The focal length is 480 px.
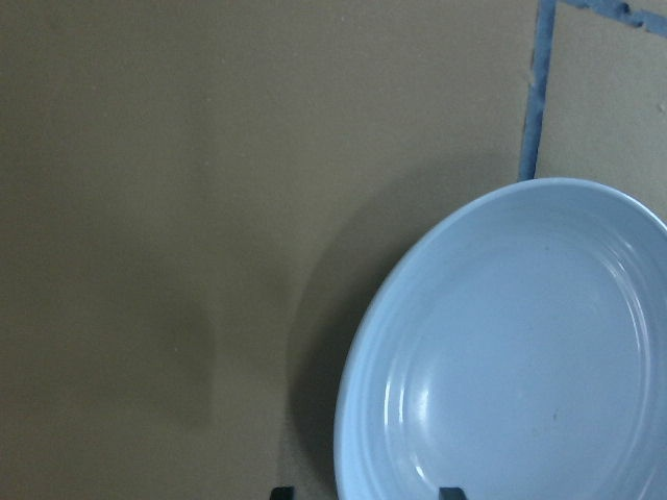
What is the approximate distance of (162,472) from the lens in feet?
0.598

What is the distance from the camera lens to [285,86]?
18.9 cm

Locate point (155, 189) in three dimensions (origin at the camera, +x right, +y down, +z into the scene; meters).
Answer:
(-0.065, -0.023, 0.176)

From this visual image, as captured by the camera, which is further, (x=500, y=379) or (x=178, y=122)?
(x=500, y=379)

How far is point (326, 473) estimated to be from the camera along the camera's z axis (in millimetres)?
204

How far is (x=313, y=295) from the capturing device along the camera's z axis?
0.197m

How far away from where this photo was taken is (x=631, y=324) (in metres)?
0.249

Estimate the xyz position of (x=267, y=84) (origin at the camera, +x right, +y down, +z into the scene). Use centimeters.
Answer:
(-2.6, -6.5, 18.7)

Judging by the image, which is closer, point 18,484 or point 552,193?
point 18,484

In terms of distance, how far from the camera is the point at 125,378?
0.177m

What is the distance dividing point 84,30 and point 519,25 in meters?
0.181

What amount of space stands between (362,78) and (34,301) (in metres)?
0.148

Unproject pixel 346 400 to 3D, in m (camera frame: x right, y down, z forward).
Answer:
(0.005, 0.054, 0.179)

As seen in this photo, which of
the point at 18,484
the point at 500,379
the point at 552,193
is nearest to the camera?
the point at 18,484

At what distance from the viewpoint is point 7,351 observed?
164 millimetres

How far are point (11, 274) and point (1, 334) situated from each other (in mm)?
21

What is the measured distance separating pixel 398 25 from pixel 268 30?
0.183ft

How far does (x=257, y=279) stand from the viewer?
190 mm

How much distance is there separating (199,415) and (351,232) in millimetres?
93

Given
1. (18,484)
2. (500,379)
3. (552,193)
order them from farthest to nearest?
(500,379) > (552,193) > (18,484)

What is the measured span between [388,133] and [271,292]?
82 millimetres

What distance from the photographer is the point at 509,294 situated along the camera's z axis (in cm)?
22.4

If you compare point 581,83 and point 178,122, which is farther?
point 581,83
